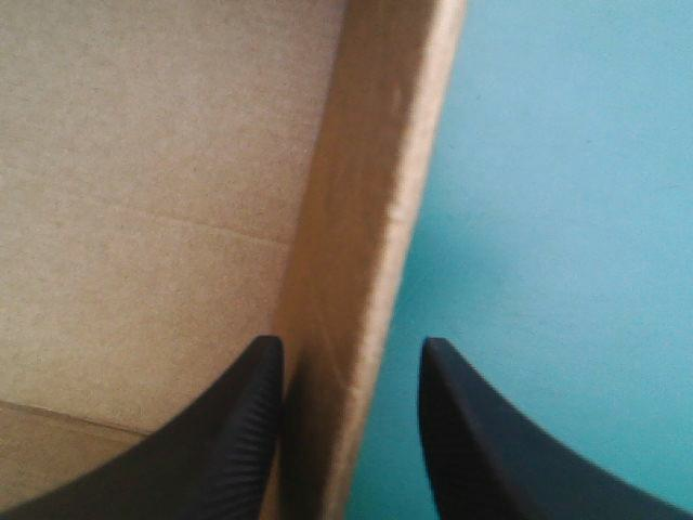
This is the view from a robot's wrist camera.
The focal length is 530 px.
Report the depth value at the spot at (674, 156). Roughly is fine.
Approx. 17 centimetres
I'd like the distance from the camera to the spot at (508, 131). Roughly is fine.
Approx. 18 centimetres
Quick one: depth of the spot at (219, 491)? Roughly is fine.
Approx. 7 centimetres
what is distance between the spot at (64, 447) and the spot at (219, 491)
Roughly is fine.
Approx. 14 centimetres
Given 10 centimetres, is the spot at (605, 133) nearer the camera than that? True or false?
False
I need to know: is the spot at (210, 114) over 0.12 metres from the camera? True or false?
True
